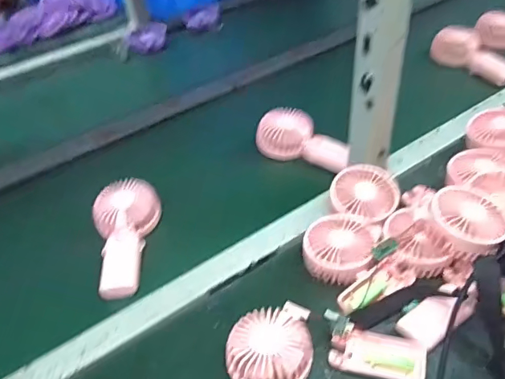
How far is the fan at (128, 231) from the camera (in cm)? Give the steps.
Endpoints: (124, 179), (133, 295)
Real size ≈ 15.6 cm
Size in the image = sqrt((133 - 124)^2 + (295 - 179)^2) = 116 px
Focal length ≈ 490 px
Distance from the camera = focal length * real size / size in the image = 490 * 15.6 / 116 = 65.9 cm
